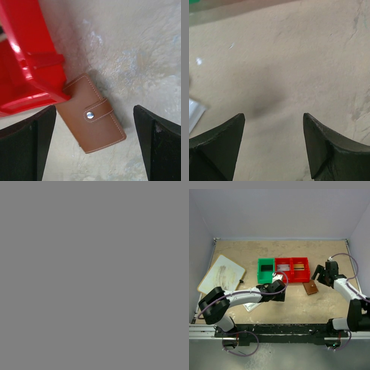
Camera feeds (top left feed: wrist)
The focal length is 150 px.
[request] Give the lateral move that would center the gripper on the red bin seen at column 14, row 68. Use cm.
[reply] 13.2 cm left
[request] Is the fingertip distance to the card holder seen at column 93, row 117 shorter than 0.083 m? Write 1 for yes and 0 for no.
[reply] 1
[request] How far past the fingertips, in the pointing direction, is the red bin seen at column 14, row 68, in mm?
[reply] 100 mm
